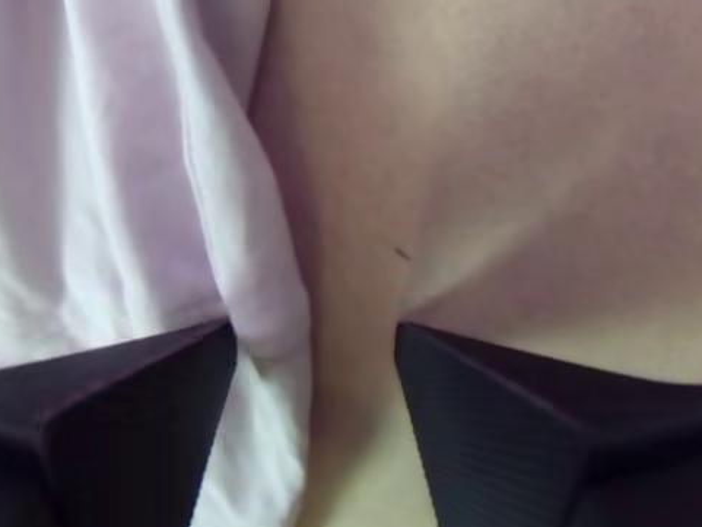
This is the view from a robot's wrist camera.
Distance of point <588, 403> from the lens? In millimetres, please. Close to 53 mm.
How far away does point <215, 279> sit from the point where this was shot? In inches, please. 4.5 in.
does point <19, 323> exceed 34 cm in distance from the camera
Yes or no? no
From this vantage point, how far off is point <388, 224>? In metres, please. It's 0.110 m away.
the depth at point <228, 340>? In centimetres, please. Its depth is about 10.7 cm.
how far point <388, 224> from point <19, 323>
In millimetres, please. Approximately 130 mm.
